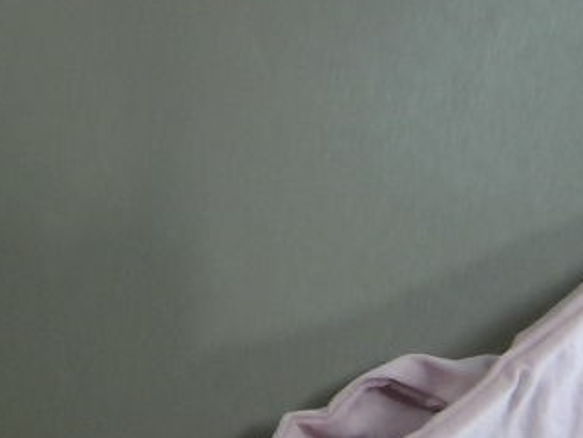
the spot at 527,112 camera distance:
229 mm.
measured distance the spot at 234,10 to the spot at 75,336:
85 mm.
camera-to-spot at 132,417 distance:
183 mm.
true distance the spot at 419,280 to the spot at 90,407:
84 mm.
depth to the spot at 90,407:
180 mm.
